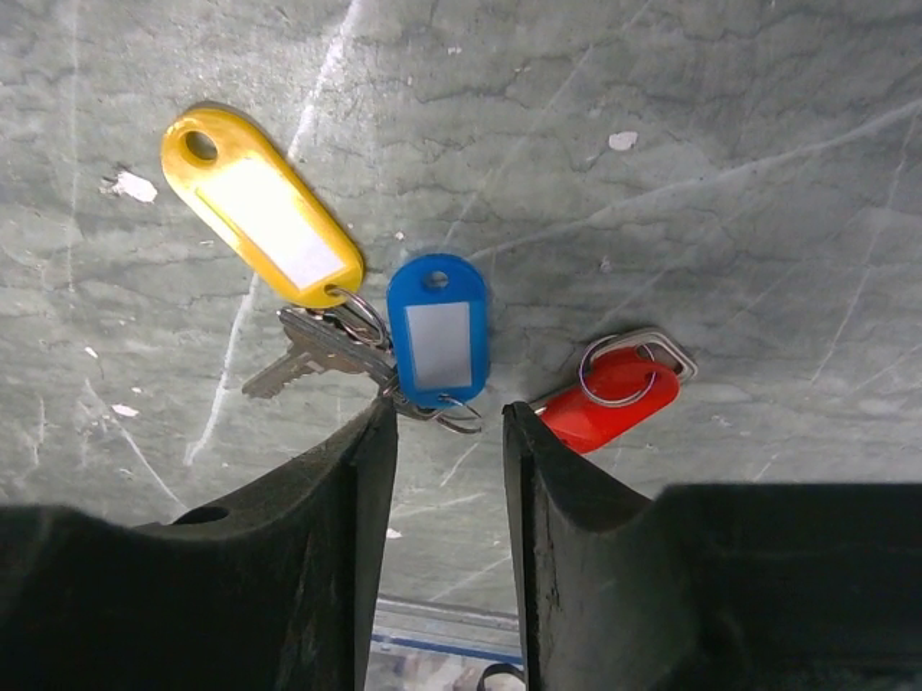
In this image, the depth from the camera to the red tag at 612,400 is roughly 13.9 centimetres.
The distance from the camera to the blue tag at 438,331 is 13.4 centimetres.
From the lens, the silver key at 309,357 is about 15.0 centimetres away.
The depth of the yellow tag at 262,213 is 11.5 centimetres.
